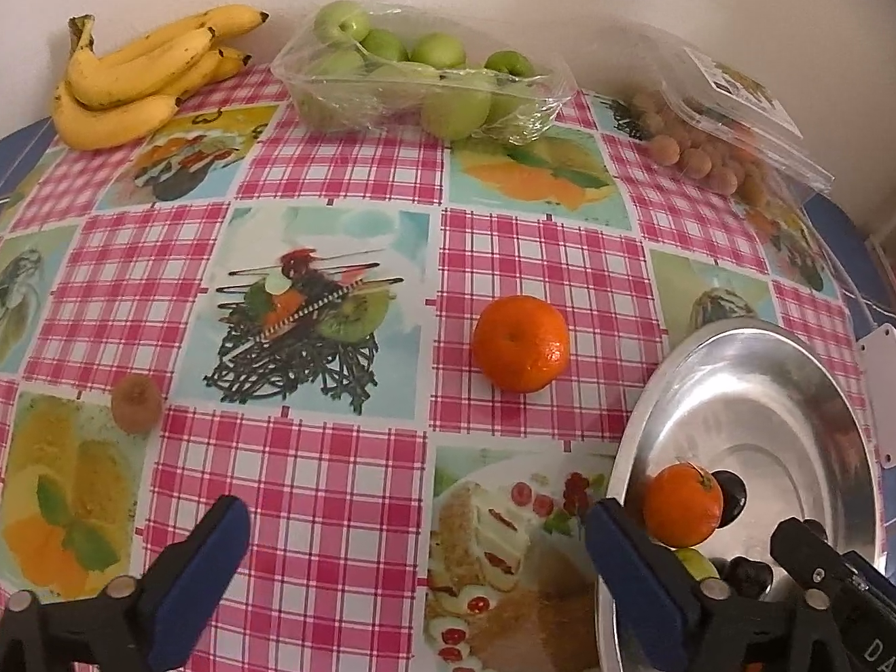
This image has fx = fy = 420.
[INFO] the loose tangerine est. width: 1.6 in.
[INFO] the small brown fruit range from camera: 5.9 in.
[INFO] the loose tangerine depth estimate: 6.0 in.
